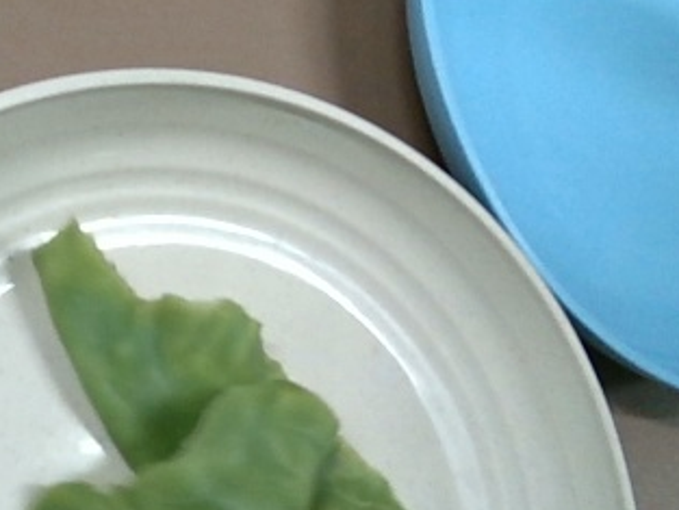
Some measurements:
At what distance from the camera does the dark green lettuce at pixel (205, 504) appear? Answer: 148 millimeters
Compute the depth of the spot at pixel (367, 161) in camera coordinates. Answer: 185 millimeters
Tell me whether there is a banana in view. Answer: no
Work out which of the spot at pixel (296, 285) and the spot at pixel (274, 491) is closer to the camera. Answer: The spot at pixel (274, 491)
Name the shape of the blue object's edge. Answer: curved, like part of a circle
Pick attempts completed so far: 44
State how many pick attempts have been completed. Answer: 44 pick attempts
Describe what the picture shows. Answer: Green lettuce leaves lie on an off-white plate, with part of a blue dish beside it on a brownish surface.
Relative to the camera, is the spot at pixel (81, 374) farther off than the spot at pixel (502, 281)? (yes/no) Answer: No
